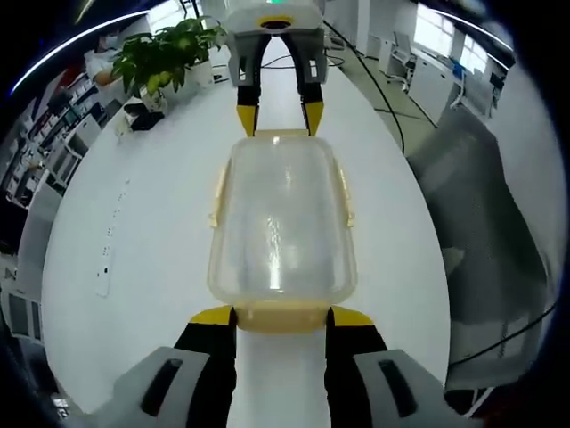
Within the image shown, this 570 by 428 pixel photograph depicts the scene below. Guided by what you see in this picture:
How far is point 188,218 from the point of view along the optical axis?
265 mm

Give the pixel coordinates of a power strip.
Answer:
[107,259]

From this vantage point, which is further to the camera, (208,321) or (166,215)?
(166,215)

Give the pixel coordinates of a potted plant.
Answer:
(165, 54)

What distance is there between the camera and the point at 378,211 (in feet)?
0.819

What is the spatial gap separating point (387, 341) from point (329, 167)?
230 mm

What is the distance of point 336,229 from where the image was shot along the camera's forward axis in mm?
183

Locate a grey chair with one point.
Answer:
(485, 241)

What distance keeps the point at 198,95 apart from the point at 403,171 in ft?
2.022

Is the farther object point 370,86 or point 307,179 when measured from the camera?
point 370,86

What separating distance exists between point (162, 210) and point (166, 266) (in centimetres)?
10.0

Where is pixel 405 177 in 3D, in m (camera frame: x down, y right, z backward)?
(-0.076, 0.219, -0.275)

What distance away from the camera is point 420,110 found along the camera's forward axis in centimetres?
170.6

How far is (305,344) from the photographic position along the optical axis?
18.2 centimetres

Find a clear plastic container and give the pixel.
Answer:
(283, 223)

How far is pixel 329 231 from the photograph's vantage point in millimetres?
182

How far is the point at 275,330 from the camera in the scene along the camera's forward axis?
10.5 centimetres

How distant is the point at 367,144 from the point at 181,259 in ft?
1.229

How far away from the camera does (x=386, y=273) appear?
211 mm

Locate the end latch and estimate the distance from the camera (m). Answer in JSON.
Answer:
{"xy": [283, 318], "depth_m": 0.104}

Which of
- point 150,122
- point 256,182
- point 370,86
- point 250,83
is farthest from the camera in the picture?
point 370,86

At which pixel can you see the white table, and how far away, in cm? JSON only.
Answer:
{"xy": [151, 267], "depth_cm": 23.2}

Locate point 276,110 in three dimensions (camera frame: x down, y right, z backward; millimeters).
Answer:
(-253, -12, -377)
